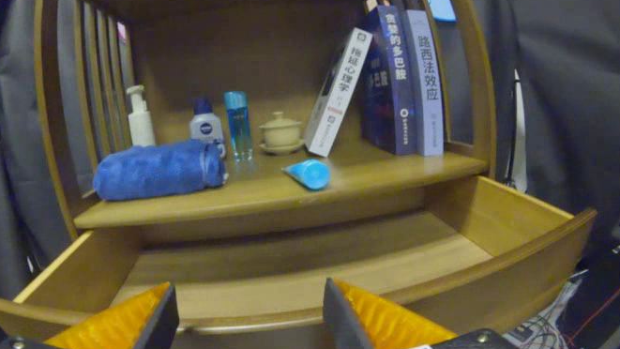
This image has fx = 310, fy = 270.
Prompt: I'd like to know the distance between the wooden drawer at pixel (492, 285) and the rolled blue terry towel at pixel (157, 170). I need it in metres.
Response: Just about 0.363 metres.

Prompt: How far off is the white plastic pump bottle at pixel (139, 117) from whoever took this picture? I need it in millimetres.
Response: Maybe 484 millimetres.

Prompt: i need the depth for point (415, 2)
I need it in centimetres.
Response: It's roughly 42.6 centimetres from the lens.

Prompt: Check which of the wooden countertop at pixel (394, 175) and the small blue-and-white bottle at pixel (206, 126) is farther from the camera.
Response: The small blue-and-white bottle is further away.

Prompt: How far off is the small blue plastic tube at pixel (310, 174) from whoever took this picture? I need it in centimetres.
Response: The camera is 32.6 centimetres from the small blue plastic tube at pixel (310, 174).

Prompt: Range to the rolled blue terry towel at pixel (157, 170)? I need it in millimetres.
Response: I'd say 334 millimetres.

